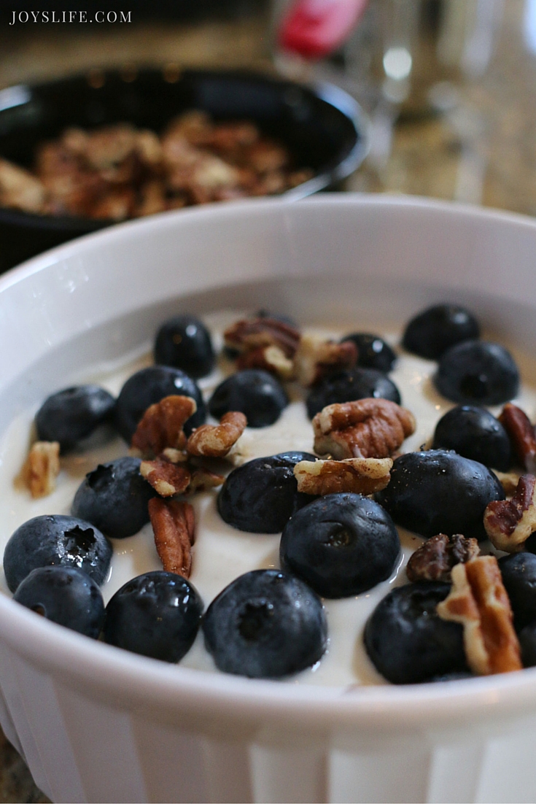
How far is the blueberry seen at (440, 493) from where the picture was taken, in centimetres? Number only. 16
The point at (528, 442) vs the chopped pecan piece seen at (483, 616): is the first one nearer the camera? no
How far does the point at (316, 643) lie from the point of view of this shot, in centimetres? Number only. 14
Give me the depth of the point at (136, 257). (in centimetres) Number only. 21
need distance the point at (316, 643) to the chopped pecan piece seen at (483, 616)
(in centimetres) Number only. 2
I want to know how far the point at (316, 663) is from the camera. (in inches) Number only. 6
